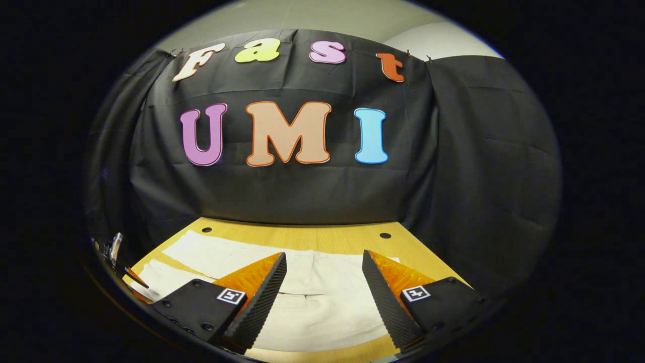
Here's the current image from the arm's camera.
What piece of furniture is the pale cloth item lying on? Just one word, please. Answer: Table
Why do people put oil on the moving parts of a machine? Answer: Oil reduces friction, so the parts move smoothly and wear out more slowly.
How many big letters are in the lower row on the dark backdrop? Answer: There are three letters in the lower row.
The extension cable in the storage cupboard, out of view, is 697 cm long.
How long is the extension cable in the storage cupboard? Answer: The extension cable is 697 cm long.
Check: the trousers at column 312, row 297 nearer than 50 centimetres to camera? Answer: yes
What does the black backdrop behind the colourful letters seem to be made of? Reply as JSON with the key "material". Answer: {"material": "fabric"}
Distance of the table at column 302, row 234 from the lens? Roughly is fine. Spell it out. Answer: fifty-nine centimetres
